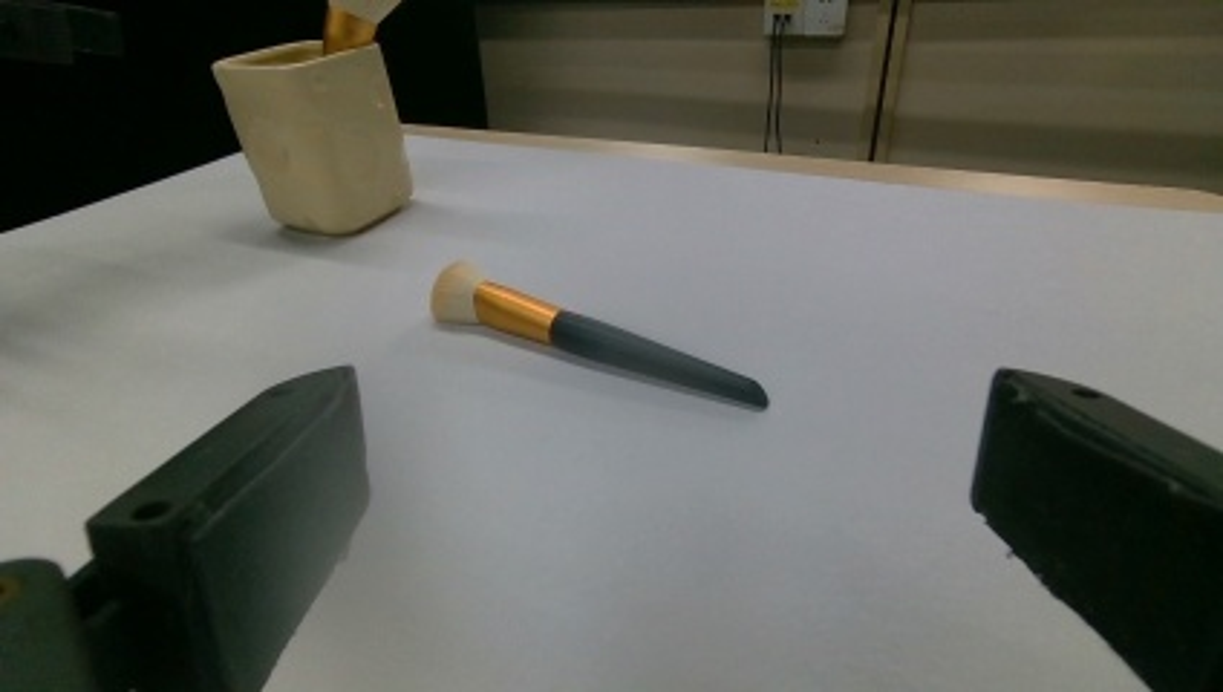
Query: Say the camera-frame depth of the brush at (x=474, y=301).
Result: about 301 mm
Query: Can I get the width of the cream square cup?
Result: about 97 mm
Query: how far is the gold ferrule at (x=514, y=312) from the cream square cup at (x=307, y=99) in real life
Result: about 198 mm
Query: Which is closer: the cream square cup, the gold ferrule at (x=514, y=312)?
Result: the gold ferrule
